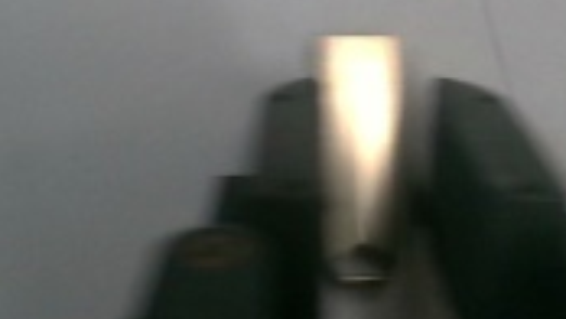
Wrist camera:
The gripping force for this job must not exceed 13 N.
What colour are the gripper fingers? The gripper fingers are black.
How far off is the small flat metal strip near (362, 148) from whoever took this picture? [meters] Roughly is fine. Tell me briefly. 0.09 m from the camera.
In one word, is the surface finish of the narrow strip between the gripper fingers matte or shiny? Shiny
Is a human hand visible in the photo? No, there is no human hand visible in the photo.
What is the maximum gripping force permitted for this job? 13 N
